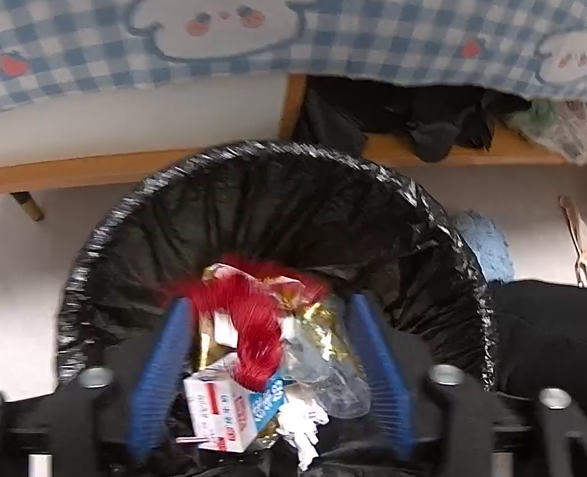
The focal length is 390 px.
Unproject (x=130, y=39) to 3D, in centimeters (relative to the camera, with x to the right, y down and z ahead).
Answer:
(-10.9, -13.4, 22.0)

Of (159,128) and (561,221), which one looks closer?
(159,128)

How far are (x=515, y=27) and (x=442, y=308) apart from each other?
0.239 meters

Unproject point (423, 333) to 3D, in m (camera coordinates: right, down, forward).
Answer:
(0.106, 0.078, 0.297)

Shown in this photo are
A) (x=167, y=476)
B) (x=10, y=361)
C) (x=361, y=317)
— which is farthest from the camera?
(x=10, y=361)

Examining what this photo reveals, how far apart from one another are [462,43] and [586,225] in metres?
0.617

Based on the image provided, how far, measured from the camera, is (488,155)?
44.6 centimetres

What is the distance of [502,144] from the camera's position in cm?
45.6

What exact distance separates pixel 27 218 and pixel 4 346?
203 millimetres

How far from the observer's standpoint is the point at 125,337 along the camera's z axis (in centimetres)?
25.7

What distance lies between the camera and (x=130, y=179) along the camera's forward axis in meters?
0.377

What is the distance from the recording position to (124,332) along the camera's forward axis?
257 mm

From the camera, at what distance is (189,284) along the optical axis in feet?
1.166

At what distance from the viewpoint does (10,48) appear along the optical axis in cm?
19.0

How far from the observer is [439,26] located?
248 millimetres

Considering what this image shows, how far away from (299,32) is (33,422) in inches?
10.45

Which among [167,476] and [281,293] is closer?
[167,476]
